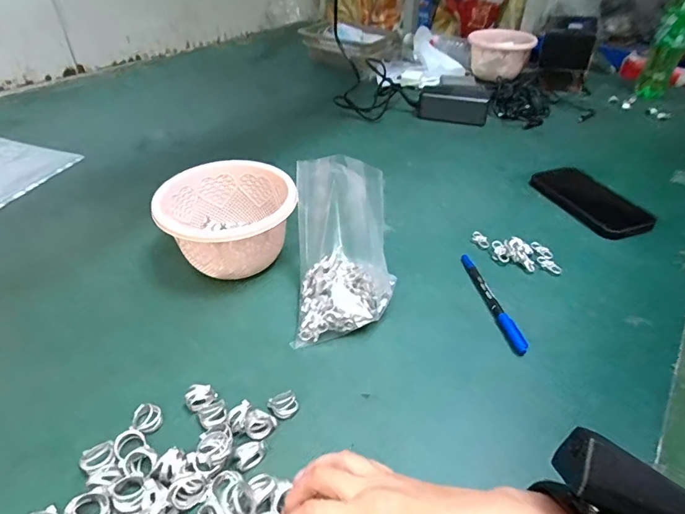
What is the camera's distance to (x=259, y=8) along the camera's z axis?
2.031m

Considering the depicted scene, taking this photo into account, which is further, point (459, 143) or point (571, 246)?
point (459, 143)

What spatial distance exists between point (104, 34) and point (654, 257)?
1.990 m

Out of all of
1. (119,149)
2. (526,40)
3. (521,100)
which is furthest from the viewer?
(526,40)

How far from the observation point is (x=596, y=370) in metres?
0.408

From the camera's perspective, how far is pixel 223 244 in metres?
0.431

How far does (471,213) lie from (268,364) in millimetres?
354

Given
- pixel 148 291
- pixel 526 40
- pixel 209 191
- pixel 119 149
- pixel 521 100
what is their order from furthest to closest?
pixel 526 40
pixel 521 100
pixel 119 149
pixel 209 191
pixel 148 291

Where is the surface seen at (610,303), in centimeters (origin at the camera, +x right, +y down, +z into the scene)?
(28.9, 5.0, 46.5)

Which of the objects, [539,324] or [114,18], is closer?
[539,324]

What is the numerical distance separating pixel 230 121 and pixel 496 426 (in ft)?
2.138

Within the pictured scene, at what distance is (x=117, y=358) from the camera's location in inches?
15.94

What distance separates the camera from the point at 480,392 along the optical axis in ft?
1.243

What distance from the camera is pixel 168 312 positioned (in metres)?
0.450

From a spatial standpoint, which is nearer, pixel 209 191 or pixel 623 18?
pixel 209 191

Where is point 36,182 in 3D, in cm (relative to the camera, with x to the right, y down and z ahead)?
(-44.3, -10.7, 62.4)

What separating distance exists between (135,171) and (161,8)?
1515mm

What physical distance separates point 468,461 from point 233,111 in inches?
28.23

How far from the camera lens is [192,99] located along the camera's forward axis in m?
0.893

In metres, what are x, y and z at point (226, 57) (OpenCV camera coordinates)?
(-0.296, -0.507, 1.096)

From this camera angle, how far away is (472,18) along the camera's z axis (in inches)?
81.63

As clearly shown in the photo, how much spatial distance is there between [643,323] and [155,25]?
6.736ft

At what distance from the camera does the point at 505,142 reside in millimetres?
778
